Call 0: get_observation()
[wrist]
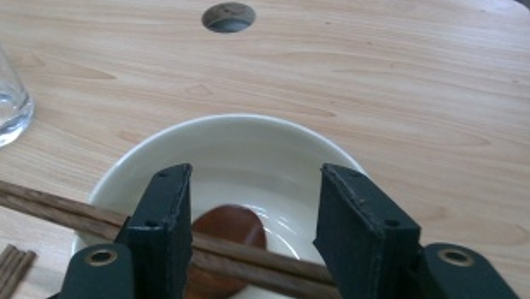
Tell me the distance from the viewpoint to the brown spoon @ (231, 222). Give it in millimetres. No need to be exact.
Approx. 188 mm
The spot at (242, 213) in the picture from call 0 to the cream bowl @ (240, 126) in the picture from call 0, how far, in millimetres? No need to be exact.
Approx. 48 mm
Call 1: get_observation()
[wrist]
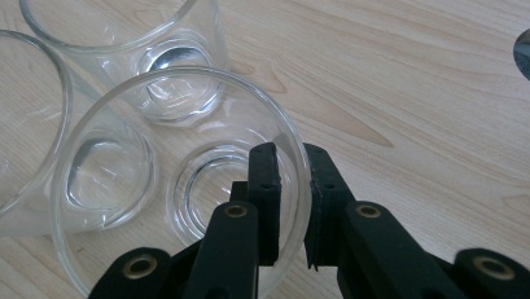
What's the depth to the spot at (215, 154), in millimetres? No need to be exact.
Approx. 170 mm
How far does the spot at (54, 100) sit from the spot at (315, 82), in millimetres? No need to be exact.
Approx. 176 mm
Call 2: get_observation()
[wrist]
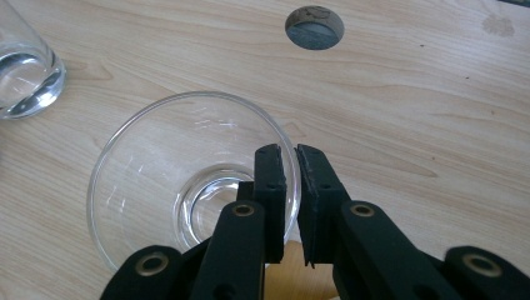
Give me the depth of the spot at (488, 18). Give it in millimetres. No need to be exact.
Approx. 231 mm
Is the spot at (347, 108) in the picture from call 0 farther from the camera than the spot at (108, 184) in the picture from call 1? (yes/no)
Yes
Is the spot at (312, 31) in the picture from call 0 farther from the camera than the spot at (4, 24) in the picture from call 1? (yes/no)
Yes
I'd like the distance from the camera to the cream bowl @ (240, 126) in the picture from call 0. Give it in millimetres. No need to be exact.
Approx. 176 mm
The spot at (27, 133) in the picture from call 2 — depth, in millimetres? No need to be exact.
Approx. 194 mm
